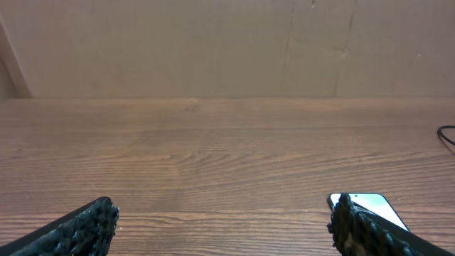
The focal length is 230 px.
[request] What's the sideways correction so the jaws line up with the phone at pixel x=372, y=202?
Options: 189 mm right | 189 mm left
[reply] 189 mm right
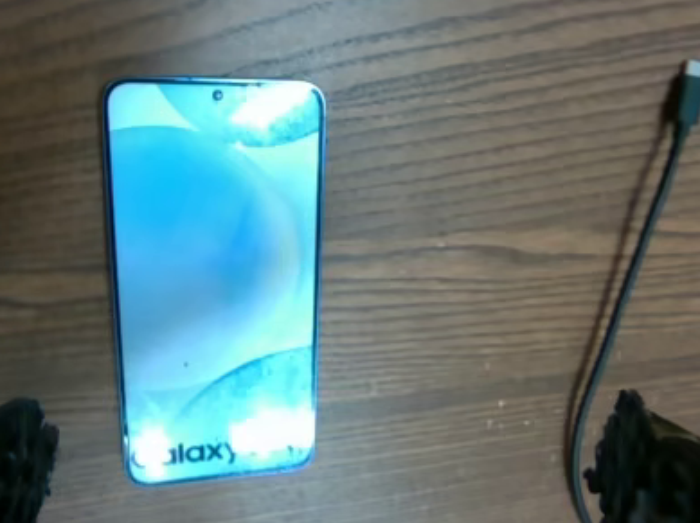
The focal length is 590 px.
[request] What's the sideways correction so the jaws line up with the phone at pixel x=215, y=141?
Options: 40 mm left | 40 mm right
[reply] 40 mm left
